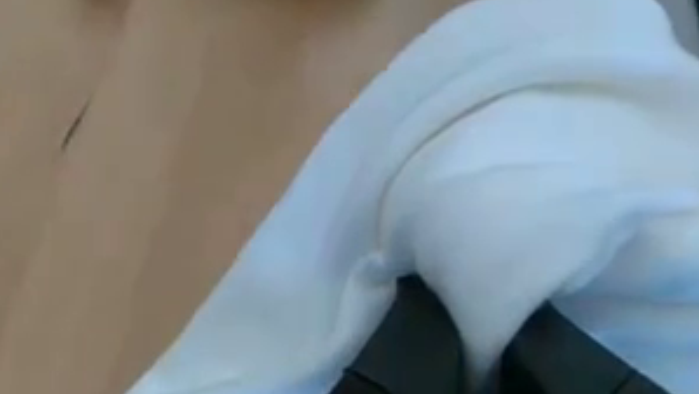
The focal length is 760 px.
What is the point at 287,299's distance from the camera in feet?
0.41

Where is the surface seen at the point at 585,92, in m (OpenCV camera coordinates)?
(0.037, -0.016, 0.117)

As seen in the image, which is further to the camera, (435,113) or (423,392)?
(435,113)

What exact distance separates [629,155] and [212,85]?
0.33 m

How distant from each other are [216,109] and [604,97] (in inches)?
12.18

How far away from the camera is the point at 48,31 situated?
0.40 metres

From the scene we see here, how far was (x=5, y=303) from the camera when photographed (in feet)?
1.05

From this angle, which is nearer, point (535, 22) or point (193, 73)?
point (535, 22)

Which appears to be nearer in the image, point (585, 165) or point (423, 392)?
point (423, 392)

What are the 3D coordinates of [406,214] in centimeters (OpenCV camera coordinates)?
(0.8, 0.2, 10.8)

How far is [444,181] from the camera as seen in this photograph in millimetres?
107

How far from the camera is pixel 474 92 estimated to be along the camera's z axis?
4.63 inches

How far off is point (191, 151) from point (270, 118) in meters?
0.05

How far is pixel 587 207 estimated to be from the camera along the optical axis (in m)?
0.10

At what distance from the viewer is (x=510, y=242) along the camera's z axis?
0.10 metres

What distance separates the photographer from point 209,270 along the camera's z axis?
35.4 cm

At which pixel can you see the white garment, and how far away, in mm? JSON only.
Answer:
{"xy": [510, 280], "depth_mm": 91}
